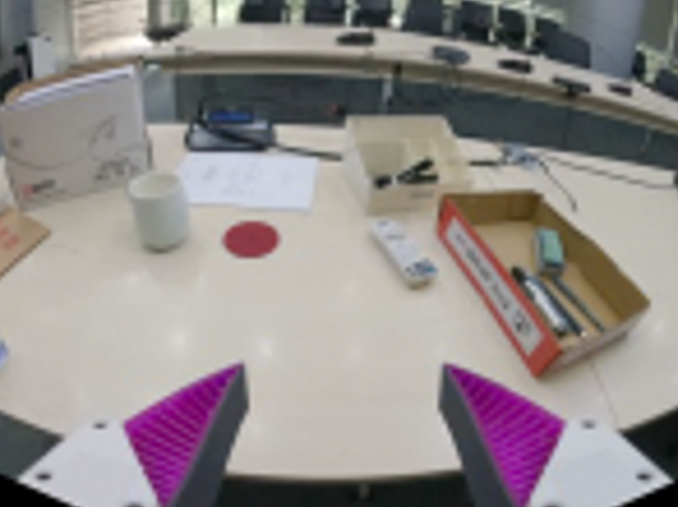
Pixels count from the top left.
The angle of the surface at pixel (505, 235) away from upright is 88°.
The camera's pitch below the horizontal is 40°.
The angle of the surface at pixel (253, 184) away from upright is 89°.
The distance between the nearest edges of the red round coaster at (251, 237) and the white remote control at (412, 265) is 147 mm.
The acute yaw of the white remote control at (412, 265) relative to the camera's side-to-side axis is 66°.
